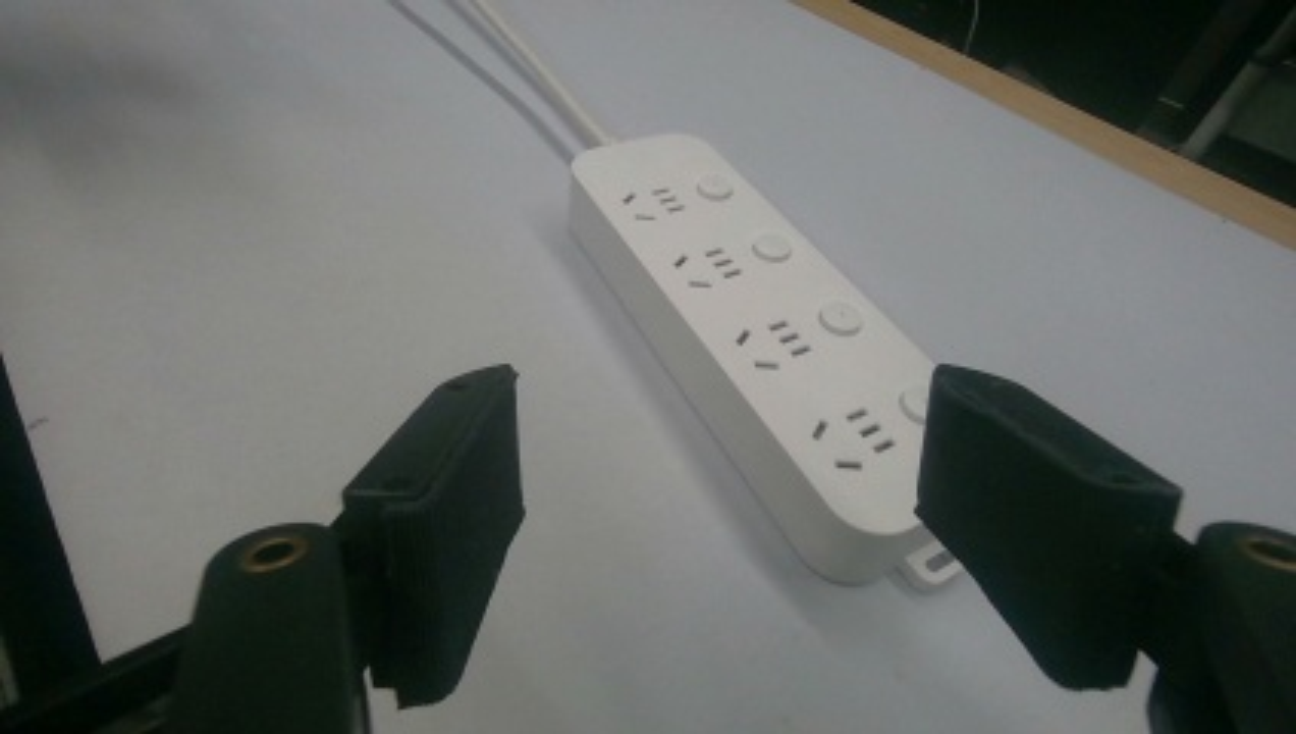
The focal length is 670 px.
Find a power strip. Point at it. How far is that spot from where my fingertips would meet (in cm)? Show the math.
Where the fingertips would meet: at (699, 405), depth ≈ 11.2 cm
Power strip: at (765, 334), depth ≈ 22.4 cm
Forward = object depth - fingertip depth = 22.4 - 11.2 = 11.2 cm
Right of the fingertips ≈ 3.1 cm
Down from the fingertips ≈ -1.7 cm
Total distance = √(forward² + right² + down²) = √(11.2² + 3.1² + (-1.7)²) = 11.7 cm
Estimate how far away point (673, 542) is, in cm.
20.6
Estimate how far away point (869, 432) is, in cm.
19.9
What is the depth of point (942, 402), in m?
0.094
